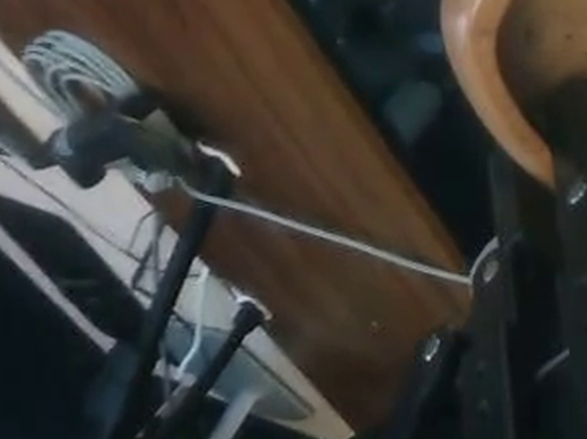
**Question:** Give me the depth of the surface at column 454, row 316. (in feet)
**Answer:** I'd estimate 2.8 feet.

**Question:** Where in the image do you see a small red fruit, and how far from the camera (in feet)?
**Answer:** I don't see any small red fruit in this image.

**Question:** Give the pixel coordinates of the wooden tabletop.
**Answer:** column 218, row 93

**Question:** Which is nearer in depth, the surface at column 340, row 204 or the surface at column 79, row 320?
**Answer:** The surface at column 340, row 204 sits closer.

